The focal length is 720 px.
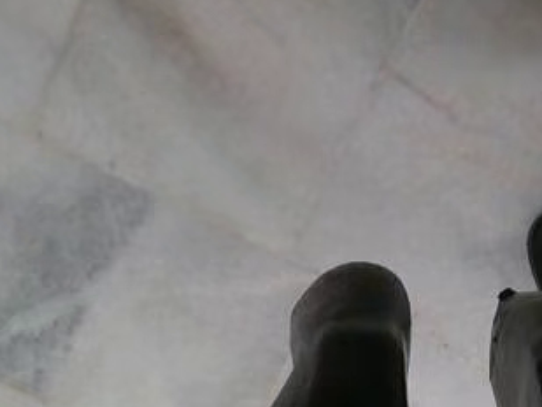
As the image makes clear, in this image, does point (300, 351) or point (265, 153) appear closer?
point (300, 351)

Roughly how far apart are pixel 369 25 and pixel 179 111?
19.2 centimetres

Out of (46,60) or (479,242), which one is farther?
(46,60)

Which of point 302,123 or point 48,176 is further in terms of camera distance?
point 48,176

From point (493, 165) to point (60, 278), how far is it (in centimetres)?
43.5

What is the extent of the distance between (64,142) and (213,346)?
0.242 m

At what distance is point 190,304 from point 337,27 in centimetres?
29.5

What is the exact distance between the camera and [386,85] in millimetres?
627

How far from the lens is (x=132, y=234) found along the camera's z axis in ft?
2.348

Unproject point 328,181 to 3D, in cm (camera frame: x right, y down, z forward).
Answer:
(5.3, -2.0, 65.0)

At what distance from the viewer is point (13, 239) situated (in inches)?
29.81

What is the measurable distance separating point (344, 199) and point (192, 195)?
0.146m

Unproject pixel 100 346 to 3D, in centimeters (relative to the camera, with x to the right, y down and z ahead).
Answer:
(-16.6, 14.3, 74.2)

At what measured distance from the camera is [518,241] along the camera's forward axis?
604 mm

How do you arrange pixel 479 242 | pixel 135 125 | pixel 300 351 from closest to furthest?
pixel 300 351
pixel 479 242
pixel 135 125

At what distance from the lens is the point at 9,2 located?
0.731 meters

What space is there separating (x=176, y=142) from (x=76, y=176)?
0.109 metres

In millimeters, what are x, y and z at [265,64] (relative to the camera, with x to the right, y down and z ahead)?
(-3, -125, 658)

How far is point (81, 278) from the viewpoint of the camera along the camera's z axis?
0.739 meters

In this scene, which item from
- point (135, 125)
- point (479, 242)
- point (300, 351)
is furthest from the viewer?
point (135, 125)

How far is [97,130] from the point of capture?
0.715 metres

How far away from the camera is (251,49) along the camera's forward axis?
661 millimetres

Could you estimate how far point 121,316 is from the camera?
73.1 centimetres
